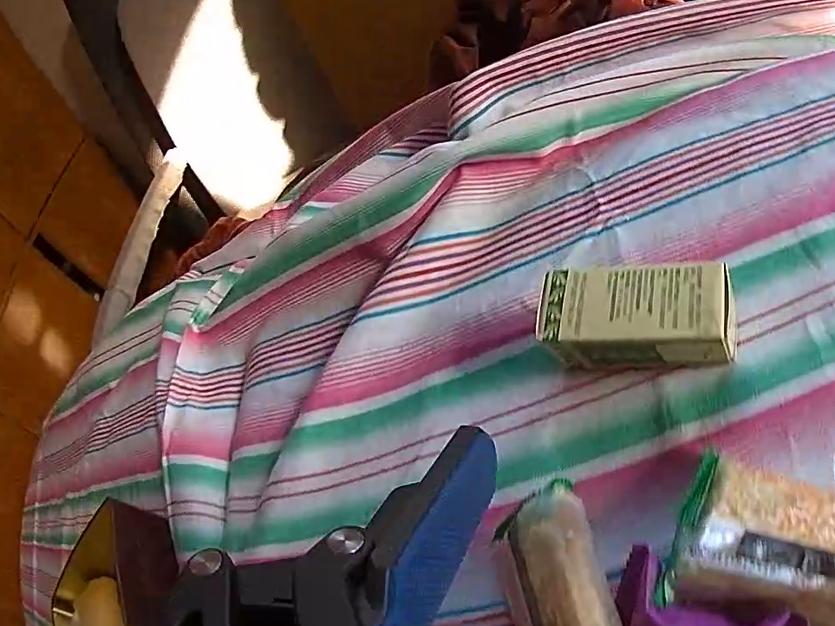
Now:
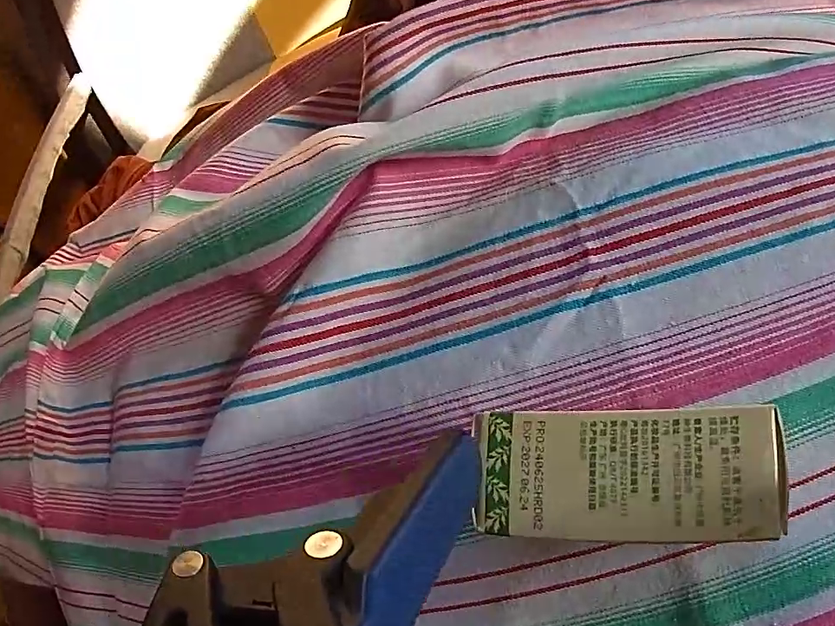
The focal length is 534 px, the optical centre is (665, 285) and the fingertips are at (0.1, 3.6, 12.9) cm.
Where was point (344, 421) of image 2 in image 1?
[439, 325]
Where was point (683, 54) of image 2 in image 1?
[663, 78]
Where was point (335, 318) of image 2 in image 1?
[436, 260]
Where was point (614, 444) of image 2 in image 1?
[628, 283]
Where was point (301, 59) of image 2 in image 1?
[400, 113]
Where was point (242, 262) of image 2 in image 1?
[370, 232]
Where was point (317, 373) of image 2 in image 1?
[422, 296]
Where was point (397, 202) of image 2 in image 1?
[477, 188]
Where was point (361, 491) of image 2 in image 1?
[451, 364]
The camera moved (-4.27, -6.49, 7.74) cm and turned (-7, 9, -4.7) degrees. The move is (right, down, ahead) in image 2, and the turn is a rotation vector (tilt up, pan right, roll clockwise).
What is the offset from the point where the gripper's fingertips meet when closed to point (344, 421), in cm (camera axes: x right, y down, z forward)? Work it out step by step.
In image 1: (439, 325)
Lens distortion: too large to triangulate
Depth by eye ≈ 14.8 cm
Right of the camera ≈ -10.5 cm
Down from the camera ≈ 4.5 cm
From the fingertips = (right, down, depth) - fingertips = (-10.5, 4.5, 14.8) - (0.1, 3.6, 12.9) = (-10.6, 0.9, 1.9) cm
Would closing now pinch that exact spot? no
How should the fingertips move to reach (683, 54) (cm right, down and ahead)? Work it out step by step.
In image 1: (663, 78)
Lens distortion: small
Corrected for the turn = (663, 78) rotated by (7, -9, 4.7) degrees = (597, -7)
Parallax in x = 597 - 683 = -86 px
Pixels from centre = 597 - 665 = -68 px
Depth = (focal length * move right - pixels from centre * move ahead) / parallax = (534 * (-4.27) - (-68) * 7.74) / (-86) = (-2280.18 - (-526.32)) / (-86) = -1753.86 / (-86) = 20.4 cm
Right of the camera ≈ 0.8 cm
Down from the camera ≈ -9.4 cm
From the fingertips = (right, down, depth) - fingertips = (0.8, -9.4, 20.4) - (0.1, 3.6, 12.9) = (0.7, -13.0, 7.5) cm
Would closing now pinch that exact spot? no
